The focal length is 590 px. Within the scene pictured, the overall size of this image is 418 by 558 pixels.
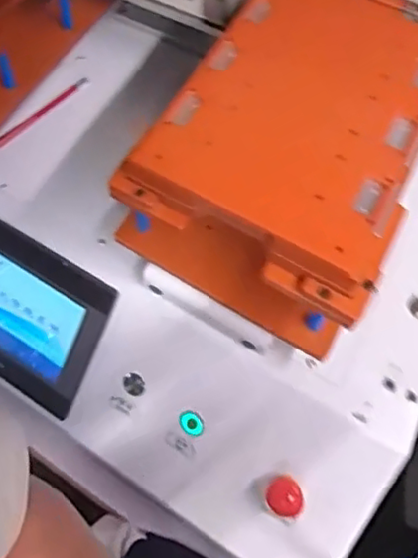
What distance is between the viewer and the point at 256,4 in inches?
18.23

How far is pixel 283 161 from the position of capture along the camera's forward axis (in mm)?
405

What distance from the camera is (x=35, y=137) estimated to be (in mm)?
590

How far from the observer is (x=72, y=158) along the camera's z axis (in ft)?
1.936

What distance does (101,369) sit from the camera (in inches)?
22.44

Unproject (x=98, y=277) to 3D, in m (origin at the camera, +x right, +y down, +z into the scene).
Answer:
(-0.103, -0.003, 0.548)

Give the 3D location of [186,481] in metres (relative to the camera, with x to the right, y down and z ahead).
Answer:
(-0.025, 0.172, 0.578)

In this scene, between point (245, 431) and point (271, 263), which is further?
point (245, 431)

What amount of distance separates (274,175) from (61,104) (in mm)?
313

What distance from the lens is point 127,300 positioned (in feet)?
1.784

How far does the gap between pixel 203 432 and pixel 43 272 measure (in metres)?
0.202

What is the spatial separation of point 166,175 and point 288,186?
81 mm

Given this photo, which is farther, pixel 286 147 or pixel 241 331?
pixel 241 331

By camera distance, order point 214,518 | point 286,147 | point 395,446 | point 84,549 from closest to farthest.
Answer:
point 84,549
point 286,147
point 395,446
point 214,518

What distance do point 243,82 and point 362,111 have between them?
8.6cm

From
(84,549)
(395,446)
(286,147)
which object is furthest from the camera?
(395,446)

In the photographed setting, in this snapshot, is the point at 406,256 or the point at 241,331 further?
the point at 406,256

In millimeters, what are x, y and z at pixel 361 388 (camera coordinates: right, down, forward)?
(118, 81, 524)

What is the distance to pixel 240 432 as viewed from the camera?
0.547 metres

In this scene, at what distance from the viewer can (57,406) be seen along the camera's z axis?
1.938 feet

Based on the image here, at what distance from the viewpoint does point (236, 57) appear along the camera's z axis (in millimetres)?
434

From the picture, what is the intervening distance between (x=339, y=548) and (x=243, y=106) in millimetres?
365

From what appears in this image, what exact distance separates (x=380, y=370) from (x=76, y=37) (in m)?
0.440
